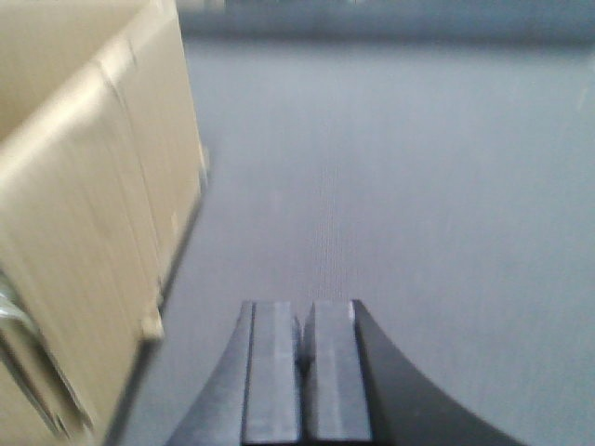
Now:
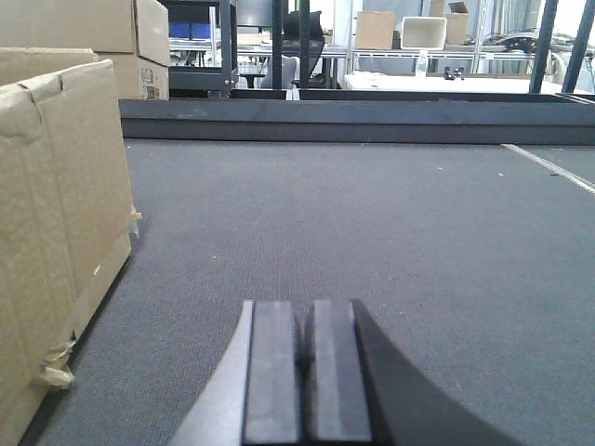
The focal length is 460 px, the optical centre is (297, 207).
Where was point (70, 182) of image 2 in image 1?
[147, 157]
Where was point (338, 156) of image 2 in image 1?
[405, 65]
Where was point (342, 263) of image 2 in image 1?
[401, 208]
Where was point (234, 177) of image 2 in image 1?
[294, 93]
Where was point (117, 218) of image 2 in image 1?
[187, 166]
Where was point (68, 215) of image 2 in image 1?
[148, 188]
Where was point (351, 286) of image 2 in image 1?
[409, 237]
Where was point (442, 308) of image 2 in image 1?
[497, 266]
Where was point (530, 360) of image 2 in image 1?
[578, 329]
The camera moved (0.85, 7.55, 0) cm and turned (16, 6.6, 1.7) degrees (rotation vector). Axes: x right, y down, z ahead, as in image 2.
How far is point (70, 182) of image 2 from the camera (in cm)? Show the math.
Same point in image 1: (147, 157)
Lens distortion: small
Without the rotation = (147, 157) rotated by (-16, -6.6, -1.7) degrees = (84, 293)
Disparity in y = 293 − 182 = 111 px
Pixels from centre = 293 − 207 = 86 px
Depth = (focal length × move down − pixels from centre × move ahead) ÷ disparity = (460 × 7.55 − 86 × 0) ÷ 111 = (3473 − 0) ÷ 111 = 3473 ÷ 111 = 31.3 cm
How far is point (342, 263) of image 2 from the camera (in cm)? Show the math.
Same point in image 1: (401, 208)
Lens distortion: small
Without the rotation = (401, 208) rotated by (-16, -6.6, -1.7) degrees = (351, 336)
Disparity in y = 336 − 263 = 73 px
Pixels from centre = 336 − 207 = 129 px
Depth = (focal length × move down − pixels from centre × move ahead) ÷ disparity = (460 × 7.55 − 129 × 0) ÷ 73 = (3473 − 0) ÷ 73 = 3473 ÷ 73 = 47.6 cm
